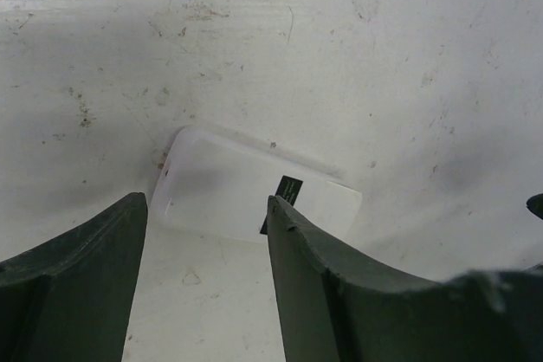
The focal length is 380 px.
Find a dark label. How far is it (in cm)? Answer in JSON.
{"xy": [290, 184], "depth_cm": 22.1}
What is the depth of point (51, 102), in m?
0.165
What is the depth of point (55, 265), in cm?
7.7
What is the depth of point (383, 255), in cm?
31.4
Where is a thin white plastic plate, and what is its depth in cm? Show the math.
Pixel: (222, 176)
Edge pixels: (242, 239), (272, 156)
Size in pixels = sqrt((272 - 242)**2 + (239 - 156)**2) = 88 px
Real size ~ 5.0 cm
Depth = focal length * real size / size in pixels = 380 * 5.0 / 88 = 21.6 cm
